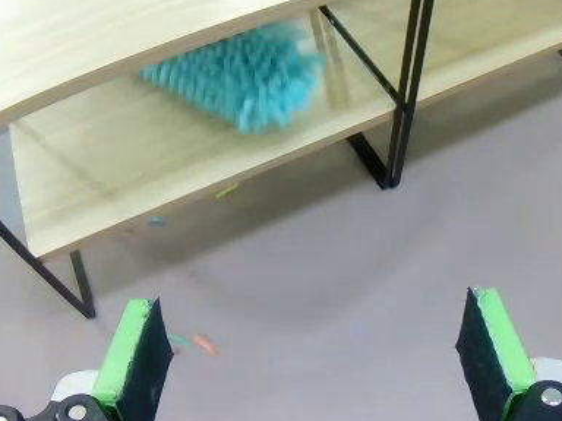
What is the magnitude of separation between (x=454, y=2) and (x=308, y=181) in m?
0.300

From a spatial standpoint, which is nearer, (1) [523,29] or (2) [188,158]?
(2) [188,158]

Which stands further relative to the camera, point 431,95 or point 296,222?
point 296,222

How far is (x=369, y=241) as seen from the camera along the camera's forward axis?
0.639m

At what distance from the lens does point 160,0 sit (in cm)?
37.4

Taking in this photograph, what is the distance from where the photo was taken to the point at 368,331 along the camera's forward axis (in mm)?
587

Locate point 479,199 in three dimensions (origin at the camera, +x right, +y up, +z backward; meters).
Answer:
(0.256, 0.012, -0.656)

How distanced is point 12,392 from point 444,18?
0.701m

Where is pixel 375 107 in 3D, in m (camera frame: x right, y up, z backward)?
(0.098, 0.107, -0.538)

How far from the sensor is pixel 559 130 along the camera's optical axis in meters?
0.697

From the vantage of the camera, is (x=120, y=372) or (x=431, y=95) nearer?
(x=120, y=372)

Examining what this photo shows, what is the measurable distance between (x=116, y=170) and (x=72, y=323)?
0.723 ft

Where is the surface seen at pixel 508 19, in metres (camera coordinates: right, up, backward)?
(0.285, 0.235, -0.591)

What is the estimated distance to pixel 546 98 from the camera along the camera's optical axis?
2.388 ft

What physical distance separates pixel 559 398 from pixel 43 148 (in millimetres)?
563

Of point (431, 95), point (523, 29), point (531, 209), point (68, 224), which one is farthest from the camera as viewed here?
point (531, 209)

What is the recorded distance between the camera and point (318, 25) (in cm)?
60.8

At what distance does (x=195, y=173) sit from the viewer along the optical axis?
51.2 centimetres

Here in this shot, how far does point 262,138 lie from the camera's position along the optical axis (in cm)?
52.8

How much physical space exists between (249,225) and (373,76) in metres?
0.239

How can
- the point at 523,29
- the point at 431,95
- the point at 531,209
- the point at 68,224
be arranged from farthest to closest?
the point at 531,209
the point at 523,29
the point at 431,95
the point at 68,224

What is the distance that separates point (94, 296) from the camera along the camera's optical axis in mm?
627

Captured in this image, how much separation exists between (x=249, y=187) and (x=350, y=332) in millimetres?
228
